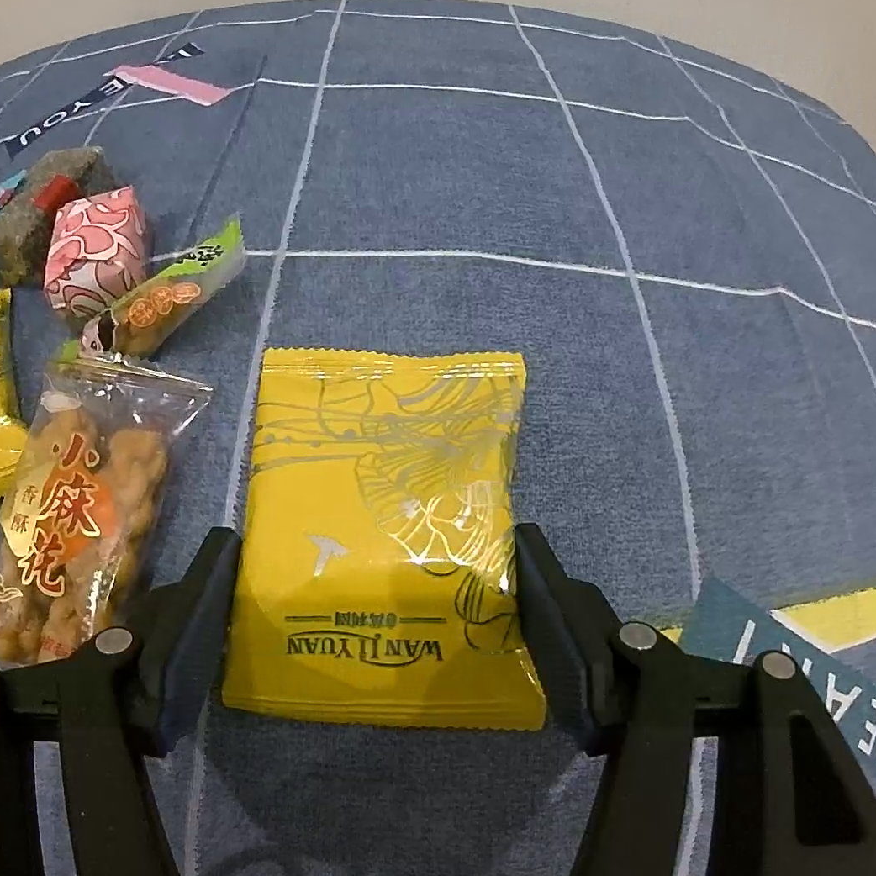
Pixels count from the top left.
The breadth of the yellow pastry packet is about 0.059 metres.
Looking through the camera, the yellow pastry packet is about 0.108 metres away.
